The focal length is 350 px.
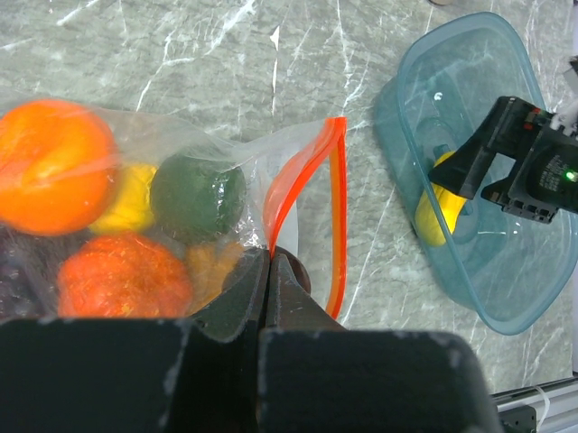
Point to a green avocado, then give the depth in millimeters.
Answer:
[196,194], 260 millimeters

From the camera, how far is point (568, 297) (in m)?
0.61

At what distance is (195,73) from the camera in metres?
0.33

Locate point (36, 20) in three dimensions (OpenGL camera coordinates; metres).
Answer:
(-0.199, 0.157, -0.277)

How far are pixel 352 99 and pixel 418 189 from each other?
0.431ft

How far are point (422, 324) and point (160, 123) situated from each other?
38.6 cm

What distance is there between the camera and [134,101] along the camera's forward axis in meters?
0.31

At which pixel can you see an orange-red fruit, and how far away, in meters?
(122, 275), 0.215 meters

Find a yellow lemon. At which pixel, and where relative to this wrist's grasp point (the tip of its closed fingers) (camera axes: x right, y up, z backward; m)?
(126, 200), offset (-0.107, 0.030, -0.099)

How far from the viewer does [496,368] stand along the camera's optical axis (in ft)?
1.70

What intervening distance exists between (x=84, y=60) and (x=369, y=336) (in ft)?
1.13

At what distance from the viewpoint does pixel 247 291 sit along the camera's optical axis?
0.10 m

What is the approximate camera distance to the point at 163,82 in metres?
0.32

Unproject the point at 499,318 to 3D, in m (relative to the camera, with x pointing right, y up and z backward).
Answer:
(0.247, -0.117, -0.408)

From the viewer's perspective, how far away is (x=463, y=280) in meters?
0.39

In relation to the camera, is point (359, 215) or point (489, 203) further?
point (489, 203)

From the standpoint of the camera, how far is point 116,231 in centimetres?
24.1

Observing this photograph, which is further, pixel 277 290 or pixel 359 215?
pixel 359 215

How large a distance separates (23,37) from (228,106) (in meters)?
0.17

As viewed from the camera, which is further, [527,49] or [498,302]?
[527,49]
